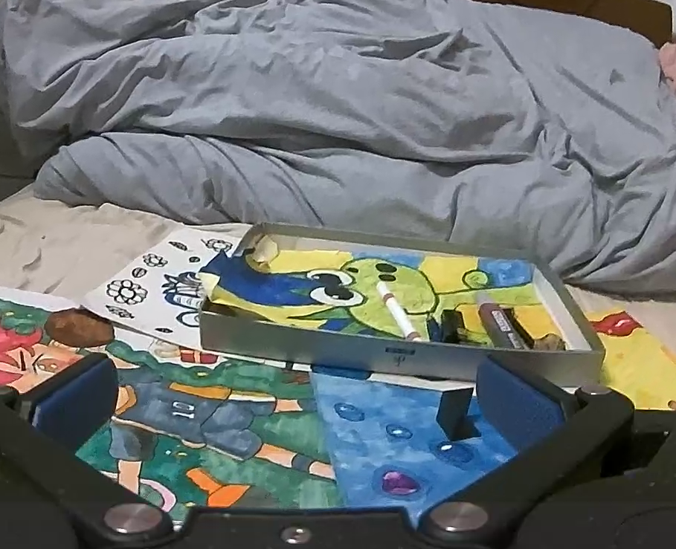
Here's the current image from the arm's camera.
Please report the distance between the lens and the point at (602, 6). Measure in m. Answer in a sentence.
Looking through the camera, the point at (602, 6) is about 1.291 meters away.
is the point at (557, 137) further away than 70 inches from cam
No.
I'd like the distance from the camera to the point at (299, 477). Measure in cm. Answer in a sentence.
The point at (299, 477) appears at a camera distance of 33.5 centimeters.
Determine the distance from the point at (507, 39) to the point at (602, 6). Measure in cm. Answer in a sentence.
Going straight from the point at (507, 39) to the point at (602, 6) covers 63.5 centimeters.
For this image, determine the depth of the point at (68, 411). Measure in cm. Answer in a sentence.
The point at (68, 411) sits 10.8 centimeters from the camera.
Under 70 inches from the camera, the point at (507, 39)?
Yes.
